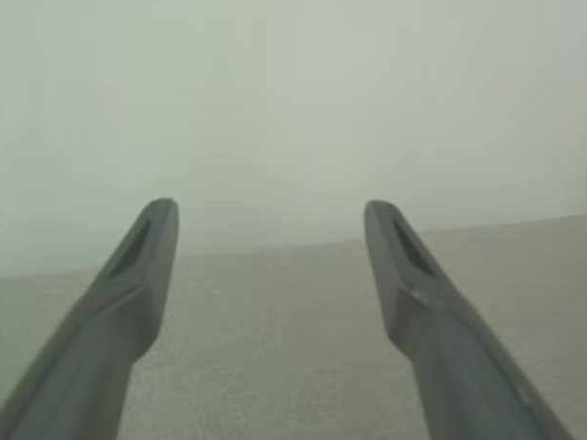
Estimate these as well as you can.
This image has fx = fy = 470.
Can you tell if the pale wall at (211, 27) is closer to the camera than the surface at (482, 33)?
yes
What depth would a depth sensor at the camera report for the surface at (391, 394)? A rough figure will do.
28cm
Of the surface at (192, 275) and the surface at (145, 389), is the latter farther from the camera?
no
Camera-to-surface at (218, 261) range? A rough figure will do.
41cm
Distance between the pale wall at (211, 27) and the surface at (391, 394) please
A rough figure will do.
41cm
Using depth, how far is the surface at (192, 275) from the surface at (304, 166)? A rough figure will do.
27cm
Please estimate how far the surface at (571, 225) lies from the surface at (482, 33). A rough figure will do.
27cm
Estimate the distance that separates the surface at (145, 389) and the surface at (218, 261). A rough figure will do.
16cm
